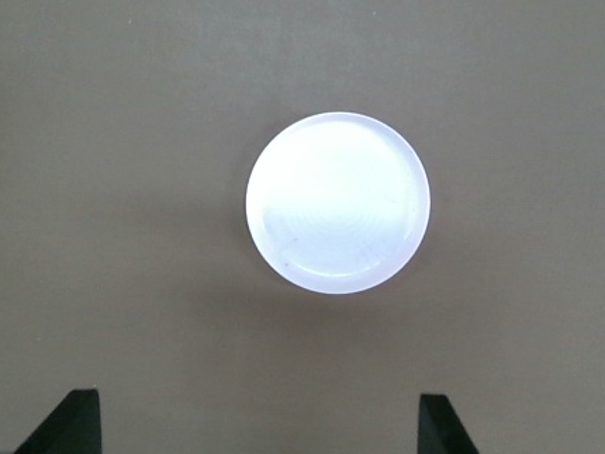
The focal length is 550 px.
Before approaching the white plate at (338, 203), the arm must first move 53 mm to the right and 20 mm up.
